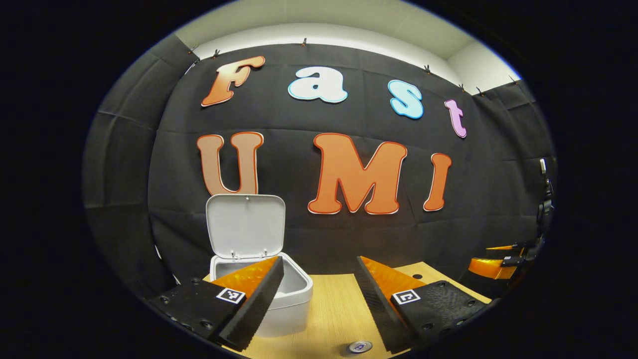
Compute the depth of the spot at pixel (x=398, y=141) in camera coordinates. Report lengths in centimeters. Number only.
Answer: 57.5
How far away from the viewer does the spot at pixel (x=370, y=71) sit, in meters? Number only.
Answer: 0.534
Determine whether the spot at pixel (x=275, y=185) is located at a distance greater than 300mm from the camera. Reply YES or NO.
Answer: YES
